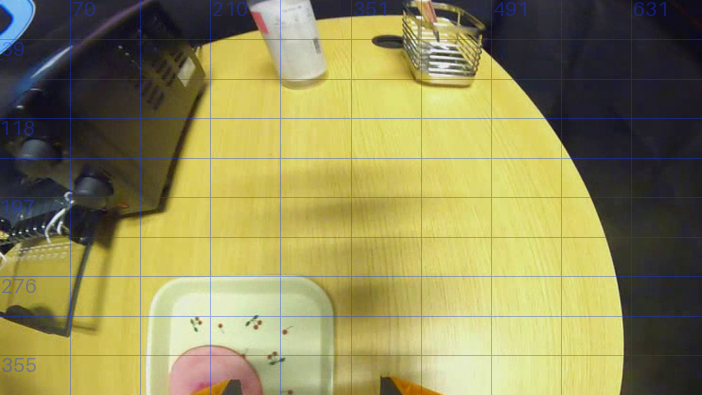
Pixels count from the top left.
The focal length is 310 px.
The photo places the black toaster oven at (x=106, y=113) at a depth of 7 in.
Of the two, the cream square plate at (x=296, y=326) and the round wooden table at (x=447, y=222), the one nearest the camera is the cream square plate.
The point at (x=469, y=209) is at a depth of 10 in.
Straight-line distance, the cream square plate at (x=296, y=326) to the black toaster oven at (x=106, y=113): 10 in.
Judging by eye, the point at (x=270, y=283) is 9 in from the camera.
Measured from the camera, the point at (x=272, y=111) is 13 in away.
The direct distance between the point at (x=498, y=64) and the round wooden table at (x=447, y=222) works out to 13 in.
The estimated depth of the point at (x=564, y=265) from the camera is 9 in.
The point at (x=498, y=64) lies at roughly 15 in from the camera.
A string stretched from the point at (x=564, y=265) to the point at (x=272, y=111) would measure 13 in.
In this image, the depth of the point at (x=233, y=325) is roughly 8 in.
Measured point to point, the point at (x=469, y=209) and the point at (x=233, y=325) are 9 in apart.
